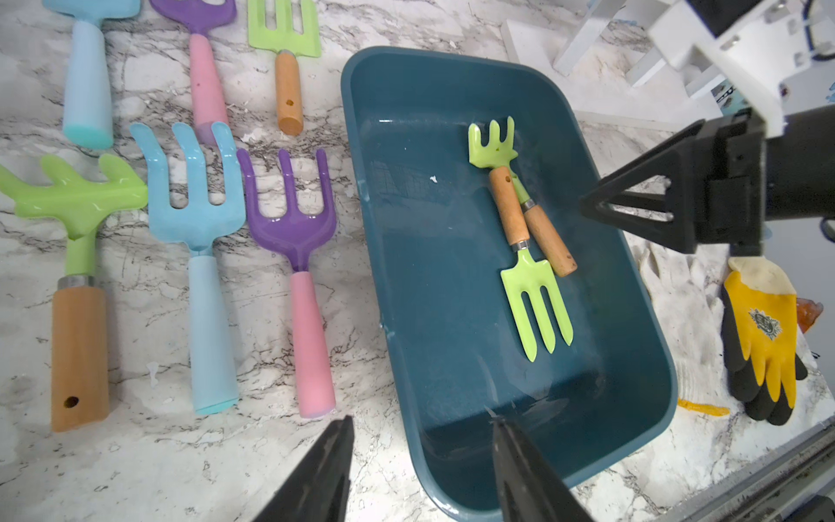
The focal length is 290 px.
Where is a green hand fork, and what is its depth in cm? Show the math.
Location: (529, 276)
Edges: (490, 173), (552, 351)
Apparent size = √((552 - 490)² + (351 - 173)²) = 188 px
True size ≈ 18.9 cm
Depth = focal length · true size / apparent size = 290 · 18.9 / 188 = 29.2 cm
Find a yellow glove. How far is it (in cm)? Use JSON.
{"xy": [758, 290], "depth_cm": 43.2}
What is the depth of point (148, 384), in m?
0.200
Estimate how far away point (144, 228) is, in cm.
22.7
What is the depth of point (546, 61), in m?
0.432
